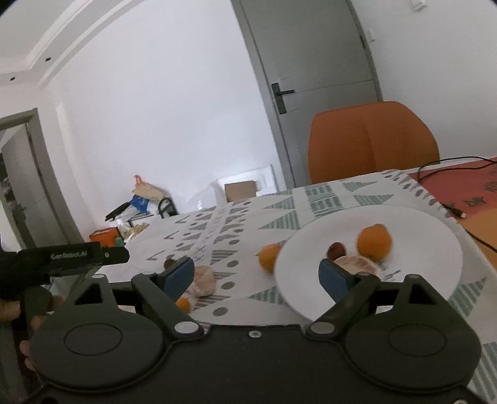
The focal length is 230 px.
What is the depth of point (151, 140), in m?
1.84
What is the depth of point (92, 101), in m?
1.74
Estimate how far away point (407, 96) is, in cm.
106.4
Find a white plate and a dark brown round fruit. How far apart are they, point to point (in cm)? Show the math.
White plate: pixel (425, 249), depth ≈ 21.1 cm
Dark brown round fruit: pixel (337, 250), depth ≈ 26.3 cm
Difference in the image plane ≈ 9.7 cm
Depth difference = 26.3 − 21.1 = 5.2 cm
Straight-line distance = √(difference in the image plane² + depth difference²) = √(9.7² + 5.2²) = 11.0 cm
